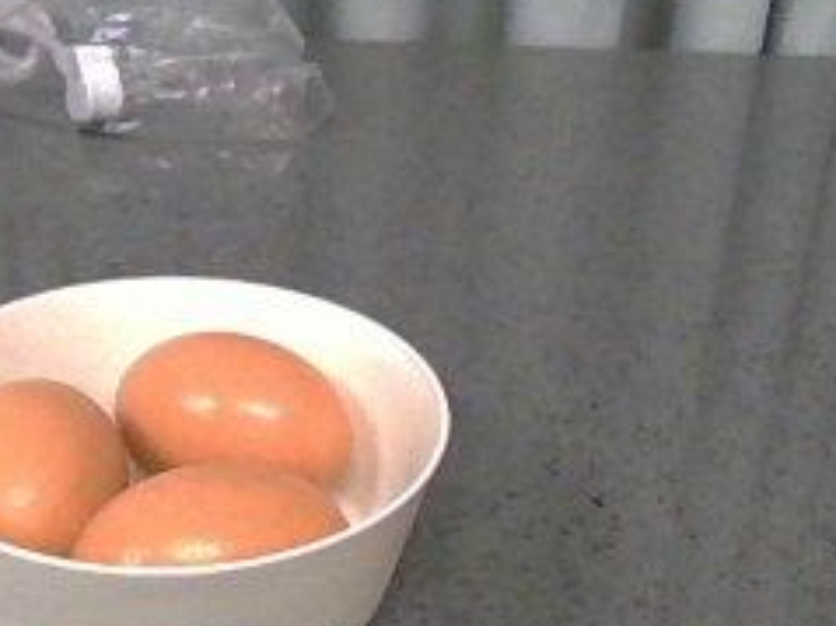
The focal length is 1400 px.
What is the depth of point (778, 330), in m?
0.43
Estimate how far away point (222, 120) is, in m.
0.58
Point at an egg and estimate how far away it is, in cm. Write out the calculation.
Pixel: (211, 396)
Opposite edges: (116, 394), (346, 417)
Span in the image = √((346 - 116)² + (417 - 394)²) = 231 px
Physical span ≈ 5.4 cm
Distance from the camera = focal length · physical span / span in the image = 1400 · 5.4 / 231 = 32.7 cm
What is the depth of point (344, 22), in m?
0.72
